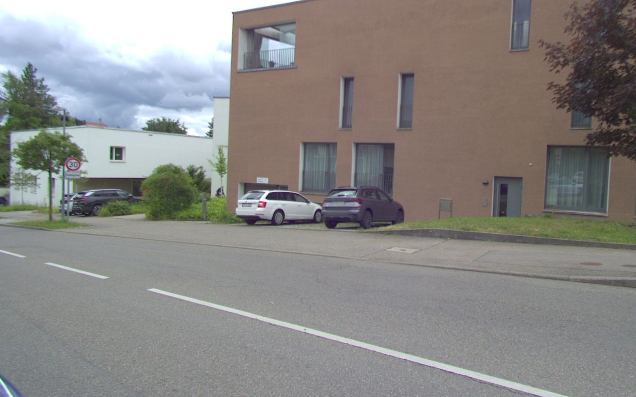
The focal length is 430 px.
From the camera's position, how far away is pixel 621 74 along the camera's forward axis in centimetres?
1115

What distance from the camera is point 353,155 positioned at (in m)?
21.1

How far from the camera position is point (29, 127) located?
63.2m

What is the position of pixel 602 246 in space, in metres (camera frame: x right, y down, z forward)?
(6.46, 1.07, 9.38)

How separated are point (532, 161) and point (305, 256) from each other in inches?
434

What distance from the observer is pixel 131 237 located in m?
18.0

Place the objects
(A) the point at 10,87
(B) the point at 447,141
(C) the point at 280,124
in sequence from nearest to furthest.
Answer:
(B) the point at 447,141, (C) the point at 280,124, (A) the point at 10,87

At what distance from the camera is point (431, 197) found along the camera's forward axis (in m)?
19.1

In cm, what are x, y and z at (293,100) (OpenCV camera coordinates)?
(-129, -509, 2281)

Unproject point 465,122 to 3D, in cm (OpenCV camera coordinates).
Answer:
(644, -321, 1819)

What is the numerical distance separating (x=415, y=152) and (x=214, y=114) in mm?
22687

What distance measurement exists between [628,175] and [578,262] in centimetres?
925

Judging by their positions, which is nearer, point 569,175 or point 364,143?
point 569,175

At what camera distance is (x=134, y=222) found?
89.6 feet

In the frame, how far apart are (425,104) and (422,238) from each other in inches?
344

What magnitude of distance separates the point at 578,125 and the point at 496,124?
10.2 feet

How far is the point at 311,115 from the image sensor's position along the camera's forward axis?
22258 mm

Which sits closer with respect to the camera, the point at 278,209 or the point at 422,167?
the point at 278,209

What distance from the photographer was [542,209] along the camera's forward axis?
1676cm

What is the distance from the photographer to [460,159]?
18.4 m

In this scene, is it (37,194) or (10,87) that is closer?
(37,194)

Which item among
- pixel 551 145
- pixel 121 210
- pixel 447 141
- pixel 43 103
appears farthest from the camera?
pixel 43 103

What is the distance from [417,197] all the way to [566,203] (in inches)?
240
